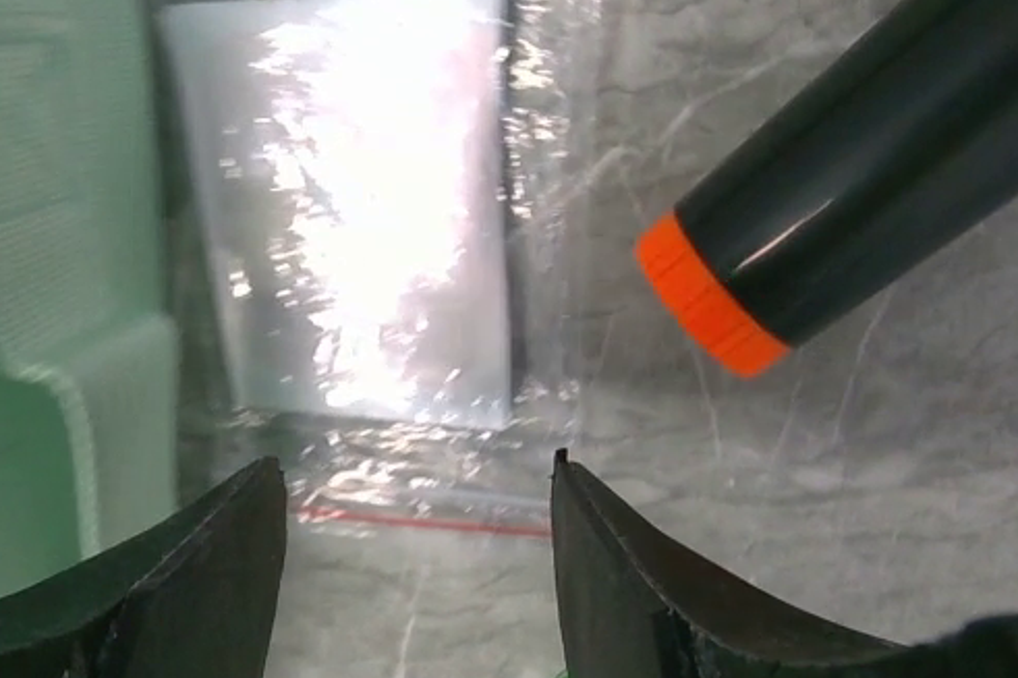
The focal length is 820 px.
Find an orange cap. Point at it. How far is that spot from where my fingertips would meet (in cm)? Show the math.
Where the fingertips would meet: at (416, 478), depth ~ 14.9 cm
Orange cap: at (703, 307), depth ~ 13.2 cm
Ahead = object depth - fingertip depth = 13.2 - 14.9 = -1.7 cm
Right of the fingertips ~ 4.7 cm
Down from the fingertips ~ -3.0 cm
Total distance = sqrt(ahead**2 + right**2 + down**2) = sqrt((-1.7)**2 + 4.7**2 + (-3.0)**2) = 5.8 cm
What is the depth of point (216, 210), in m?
0.18
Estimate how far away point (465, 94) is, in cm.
15.9
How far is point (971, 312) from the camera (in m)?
0.15
